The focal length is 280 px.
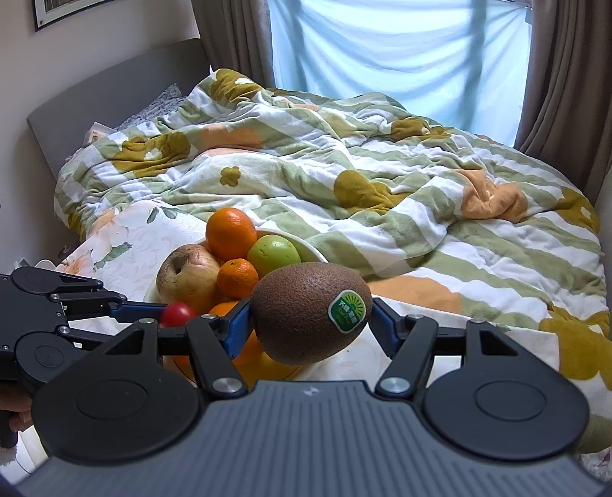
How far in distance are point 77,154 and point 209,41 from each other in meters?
0.97

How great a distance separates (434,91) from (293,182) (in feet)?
2.94

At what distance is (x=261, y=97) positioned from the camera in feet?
3.02

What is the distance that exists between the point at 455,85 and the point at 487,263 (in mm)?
931

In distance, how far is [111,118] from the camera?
1.02 meters

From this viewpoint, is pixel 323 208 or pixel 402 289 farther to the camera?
pixel 323 208

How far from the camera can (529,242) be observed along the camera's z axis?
1.737ft

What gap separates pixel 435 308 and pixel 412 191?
364 mm

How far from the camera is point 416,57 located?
1.04 metres

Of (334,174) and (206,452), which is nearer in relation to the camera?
(206,452)

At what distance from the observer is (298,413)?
0.05 m

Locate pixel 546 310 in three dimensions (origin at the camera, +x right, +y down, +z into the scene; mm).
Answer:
(417, 132, 358)

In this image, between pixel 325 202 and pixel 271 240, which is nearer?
pixel 271 240

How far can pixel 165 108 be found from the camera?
1.15 m

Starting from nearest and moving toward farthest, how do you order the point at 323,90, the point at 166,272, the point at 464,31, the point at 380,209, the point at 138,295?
the point at 166,272
the point at 138,295
the point at 380,209
the point at 464,31
the point at 323,90

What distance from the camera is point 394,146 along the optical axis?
873 millimetres

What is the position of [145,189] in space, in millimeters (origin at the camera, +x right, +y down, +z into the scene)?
(-532, -150, 813)

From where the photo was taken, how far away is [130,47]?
1003mm

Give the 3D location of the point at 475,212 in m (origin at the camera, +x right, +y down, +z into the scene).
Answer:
(0.396, -0.054, 0.598)

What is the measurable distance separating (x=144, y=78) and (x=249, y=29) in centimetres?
58.9

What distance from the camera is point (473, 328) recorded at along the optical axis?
80mm

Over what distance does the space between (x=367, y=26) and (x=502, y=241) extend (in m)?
1.12

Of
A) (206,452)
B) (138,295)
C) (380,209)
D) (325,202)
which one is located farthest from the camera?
(325,202)
